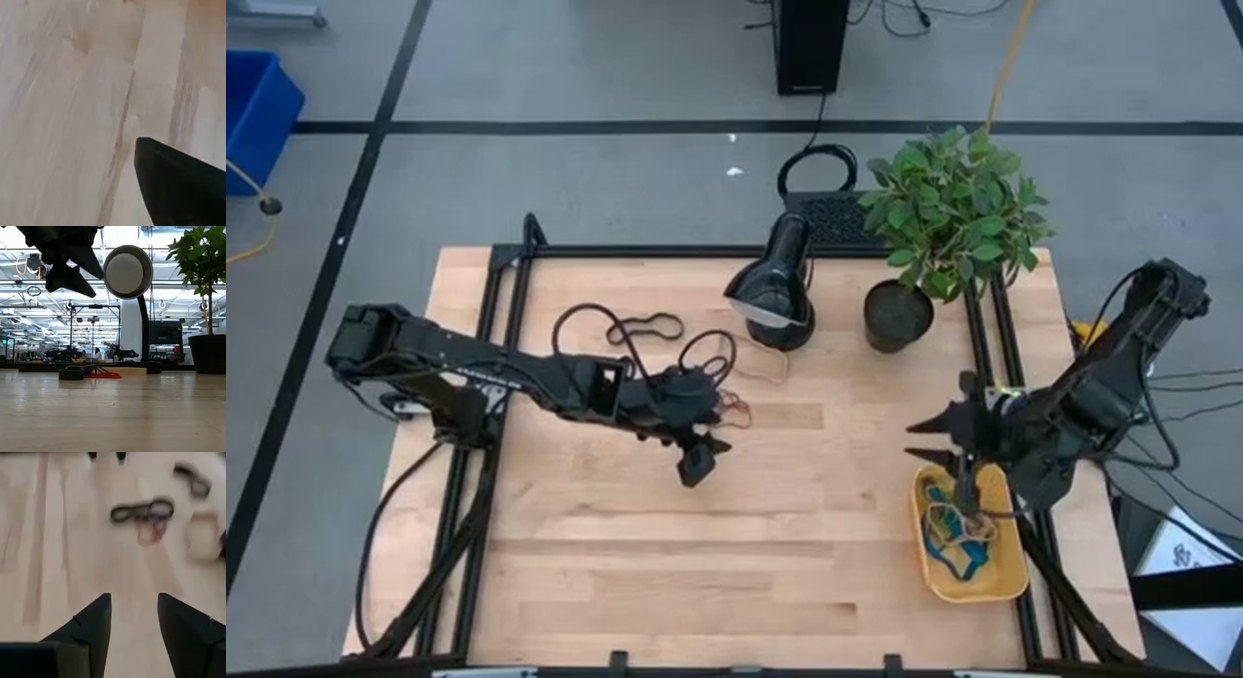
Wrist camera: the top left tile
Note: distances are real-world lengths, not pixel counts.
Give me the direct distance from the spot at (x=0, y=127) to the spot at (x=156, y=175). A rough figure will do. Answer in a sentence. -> The spot at (x=0, y=127) and the spot at (x=156, y=175) sit about 18 cm from each other.
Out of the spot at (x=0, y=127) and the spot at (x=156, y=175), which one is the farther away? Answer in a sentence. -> Of the spot at (x=0, y=127) and the spot at (x=156, y=175), the one farther from the camera is the spot at (x=0, y=127).
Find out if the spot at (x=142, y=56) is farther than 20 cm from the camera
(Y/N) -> Y
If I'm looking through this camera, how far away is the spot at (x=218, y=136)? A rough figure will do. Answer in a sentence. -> Looking through the camera, the spot at (x=218, y=136) is about 35 cm away.
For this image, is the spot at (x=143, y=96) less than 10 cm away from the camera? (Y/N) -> N
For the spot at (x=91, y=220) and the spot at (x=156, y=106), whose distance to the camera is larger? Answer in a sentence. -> Of the spot at (x=91, y=220) and the spot at (x=156, y=106), the more distant from the viewpoint is the spot at (x=156, y=106).
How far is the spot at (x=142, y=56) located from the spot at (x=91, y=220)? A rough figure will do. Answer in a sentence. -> The actual distance between the spot at (x=142, y=56) and the spot at (x=91, y=220) is close to 16 cm.
